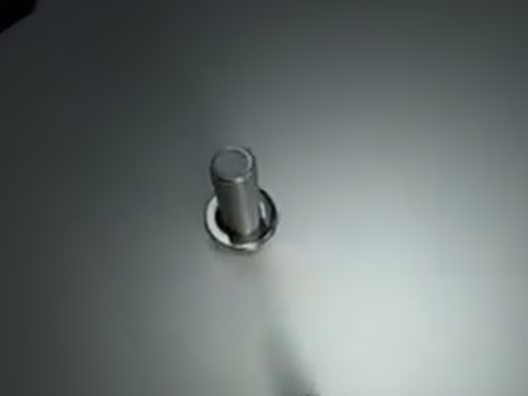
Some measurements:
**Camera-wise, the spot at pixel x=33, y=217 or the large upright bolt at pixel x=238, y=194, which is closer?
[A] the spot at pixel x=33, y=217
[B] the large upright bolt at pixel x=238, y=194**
[B] the large upright bolt at pixel x=238, y=194

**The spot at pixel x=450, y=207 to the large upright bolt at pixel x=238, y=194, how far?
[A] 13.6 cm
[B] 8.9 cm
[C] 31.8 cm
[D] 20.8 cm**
[A] 13.6 cm

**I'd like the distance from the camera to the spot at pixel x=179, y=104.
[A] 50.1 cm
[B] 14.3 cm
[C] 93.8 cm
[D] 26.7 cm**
[D] 26.7 cm

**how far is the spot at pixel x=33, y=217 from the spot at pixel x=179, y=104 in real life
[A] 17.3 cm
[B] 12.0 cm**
[B] 12.0 cm

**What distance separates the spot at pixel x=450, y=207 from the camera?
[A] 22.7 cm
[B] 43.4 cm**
[A] 22.7 cm

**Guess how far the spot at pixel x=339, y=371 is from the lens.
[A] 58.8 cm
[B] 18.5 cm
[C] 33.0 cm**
[B] 18.5 cm

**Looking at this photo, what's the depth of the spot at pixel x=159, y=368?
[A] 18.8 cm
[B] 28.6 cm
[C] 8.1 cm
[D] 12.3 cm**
[A] 18.8 cm

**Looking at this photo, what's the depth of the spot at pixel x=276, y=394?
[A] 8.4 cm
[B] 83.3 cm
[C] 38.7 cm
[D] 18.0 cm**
[D] 18.0 cm

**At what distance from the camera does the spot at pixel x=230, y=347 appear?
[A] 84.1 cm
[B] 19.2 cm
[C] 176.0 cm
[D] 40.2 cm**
[B] 19.2 cm

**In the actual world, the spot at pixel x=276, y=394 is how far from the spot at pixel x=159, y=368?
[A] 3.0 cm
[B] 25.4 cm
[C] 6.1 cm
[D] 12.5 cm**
[C] 6.1 cm

